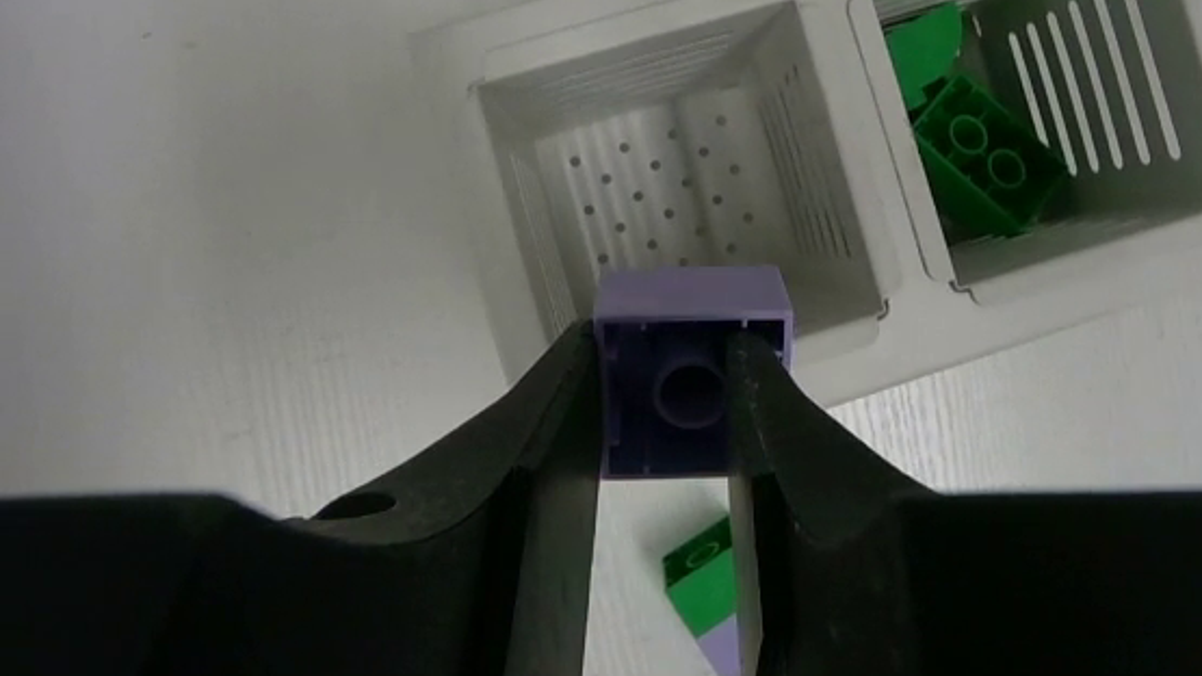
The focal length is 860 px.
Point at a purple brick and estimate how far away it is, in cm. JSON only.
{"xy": [665, 321], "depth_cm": 13.6}
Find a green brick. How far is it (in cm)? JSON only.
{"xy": [700, 568], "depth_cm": 28.6}
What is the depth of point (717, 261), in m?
0.297
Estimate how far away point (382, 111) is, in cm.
31.3
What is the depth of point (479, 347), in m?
0.313
